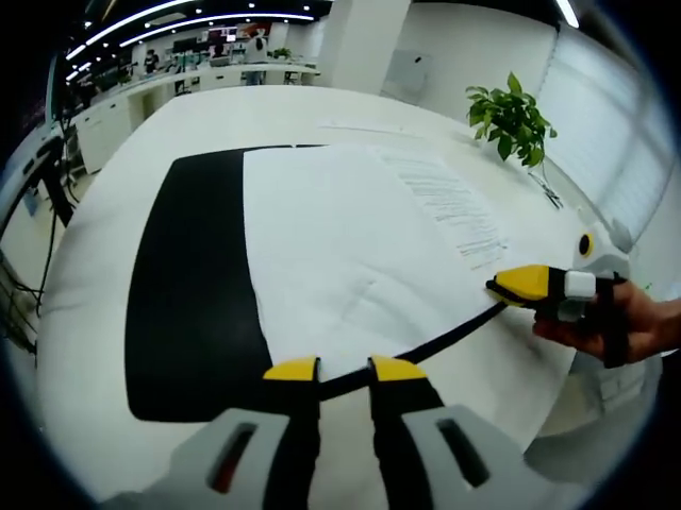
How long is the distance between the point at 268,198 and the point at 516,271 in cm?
24.4

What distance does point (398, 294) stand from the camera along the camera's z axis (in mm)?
167

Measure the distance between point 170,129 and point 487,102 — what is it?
999mm

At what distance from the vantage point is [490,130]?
59.8 centimetres

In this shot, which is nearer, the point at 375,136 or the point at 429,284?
the point at 429,284

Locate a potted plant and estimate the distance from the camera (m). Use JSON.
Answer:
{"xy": [511, 116], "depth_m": 0.517}

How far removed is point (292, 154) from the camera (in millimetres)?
282

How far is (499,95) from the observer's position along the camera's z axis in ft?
1.701

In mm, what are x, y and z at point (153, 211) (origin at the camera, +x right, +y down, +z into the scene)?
(-202, -46, 172)

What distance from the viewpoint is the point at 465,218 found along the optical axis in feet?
0.853

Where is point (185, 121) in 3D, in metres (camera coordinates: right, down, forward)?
(-0.355, -0.301, 0.343)

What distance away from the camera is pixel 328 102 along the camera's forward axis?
1.873ft

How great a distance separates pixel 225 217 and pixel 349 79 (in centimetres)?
287.1

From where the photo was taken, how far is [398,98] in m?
2.736

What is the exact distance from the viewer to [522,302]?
15.5 centimetres

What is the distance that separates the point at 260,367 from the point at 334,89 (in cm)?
106.7

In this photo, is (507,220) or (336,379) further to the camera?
(507,220)

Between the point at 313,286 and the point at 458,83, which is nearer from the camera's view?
the point at 313,286
